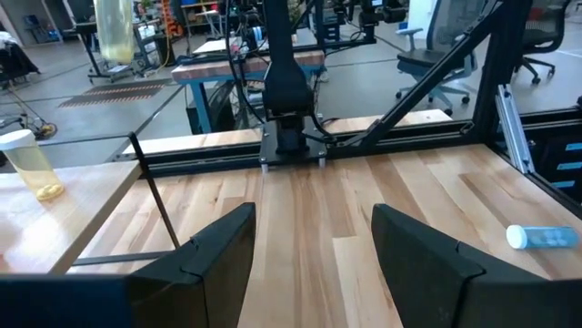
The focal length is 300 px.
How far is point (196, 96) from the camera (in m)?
1.532
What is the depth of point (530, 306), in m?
0.046
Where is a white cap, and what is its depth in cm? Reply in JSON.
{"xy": [516, 236], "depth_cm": 34.0}
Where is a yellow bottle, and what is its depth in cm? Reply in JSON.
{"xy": [19, 146], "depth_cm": 25.0}
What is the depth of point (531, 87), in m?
2.913
